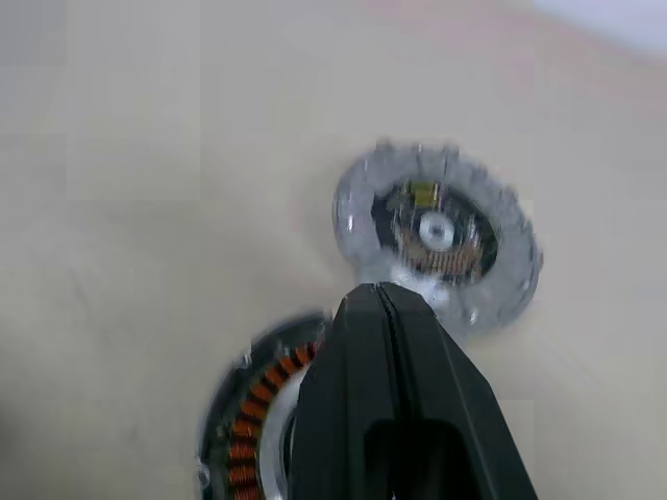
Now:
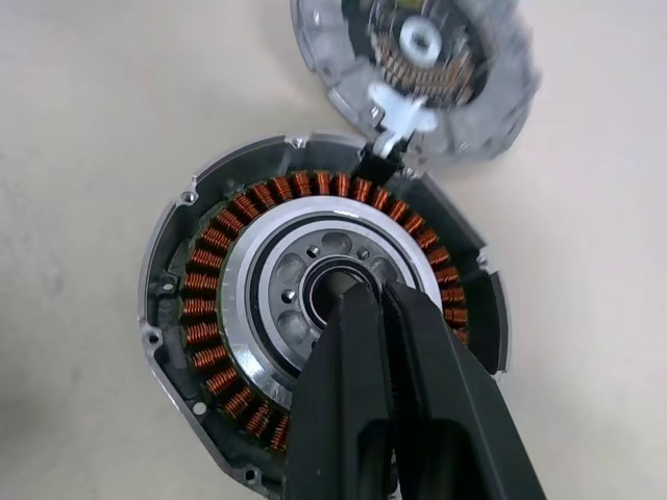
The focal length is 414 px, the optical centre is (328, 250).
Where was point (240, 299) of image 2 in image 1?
[276, 447]
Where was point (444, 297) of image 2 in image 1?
hidden
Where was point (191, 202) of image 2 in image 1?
[246, 366]
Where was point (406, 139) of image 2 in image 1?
hidden
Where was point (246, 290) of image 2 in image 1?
[281, 437]
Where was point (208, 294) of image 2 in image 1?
[251, 441]
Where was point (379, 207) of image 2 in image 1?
hidden
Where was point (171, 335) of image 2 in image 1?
[217, 478]
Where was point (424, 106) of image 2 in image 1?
[440, 283]
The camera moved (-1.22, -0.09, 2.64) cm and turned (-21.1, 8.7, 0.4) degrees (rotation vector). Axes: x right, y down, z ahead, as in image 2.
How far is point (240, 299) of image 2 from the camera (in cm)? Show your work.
Match in image 1: (276, 447)
Lens distortion: small
Without the rotation = (276, 447) rotated by (21.1, -8.7, -0.4) degrees = (219, 285)
Disparity in x = 219 - 240 = -21 px
Pixels from centre = 219 - 328 = -109 px
Depth = (focal length × move right - pixels from centre × move ahead) / disparity = (414 × (-1.22) - (-109) × 2.64) / (-21) = (-505.08 - (-287.76)) / (-21) = -217.32 / (-21) = 10.3 cm
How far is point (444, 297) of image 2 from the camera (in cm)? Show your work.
Match in image 1: hidden, so can't triangulate
Depth ≈ 12.2 cm
